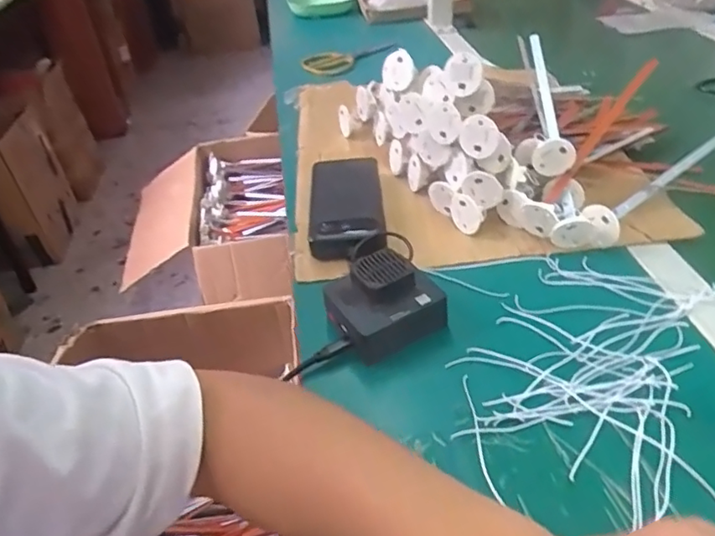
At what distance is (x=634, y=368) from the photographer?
40.1 cm

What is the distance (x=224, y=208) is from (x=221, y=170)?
25.9cm

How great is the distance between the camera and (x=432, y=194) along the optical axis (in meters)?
0.580

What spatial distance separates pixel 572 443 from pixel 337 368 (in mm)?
172

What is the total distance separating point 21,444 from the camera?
260 millimetres

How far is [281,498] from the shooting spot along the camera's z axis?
0.319 metres

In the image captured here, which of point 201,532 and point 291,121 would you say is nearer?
point 291,121

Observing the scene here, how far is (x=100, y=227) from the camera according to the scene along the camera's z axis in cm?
226.8

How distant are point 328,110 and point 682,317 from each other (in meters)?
0.538

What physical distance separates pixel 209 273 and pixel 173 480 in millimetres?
1100

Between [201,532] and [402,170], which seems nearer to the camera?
[402,170]

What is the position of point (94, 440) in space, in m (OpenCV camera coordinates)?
(-0.127, 0.084, 0.286)

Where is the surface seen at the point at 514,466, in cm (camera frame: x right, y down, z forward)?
(9.9, 12.5, 36.1)

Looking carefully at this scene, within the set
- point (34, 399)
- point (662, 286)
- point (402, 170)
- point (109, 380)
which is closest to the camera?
point (34, 399)

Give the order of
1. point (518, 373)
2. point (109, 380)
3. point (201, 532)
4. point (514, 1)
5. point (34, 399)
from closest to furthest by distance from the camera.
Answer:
point (34, 399) < point (109, 380) < point (518, 373) < point (201, 532) < point (514, 1)

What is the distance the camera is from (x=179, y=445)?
307mm

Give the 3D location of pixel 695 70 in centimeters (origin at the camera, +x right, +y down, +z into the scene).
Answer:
(64.6, -37.7, 108.1)

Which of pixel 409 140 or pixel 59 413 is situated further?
pixel 409 140

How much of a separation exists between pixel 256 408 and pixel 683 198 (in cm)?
47.4

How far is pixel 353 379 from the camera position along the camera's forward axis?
1.402 ft

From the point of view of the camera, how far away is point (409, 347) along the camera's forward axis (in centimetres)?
45.4

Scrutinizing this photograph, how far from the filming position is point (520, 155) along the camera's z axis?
1.873 ft

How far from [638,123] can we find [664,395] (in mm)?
441
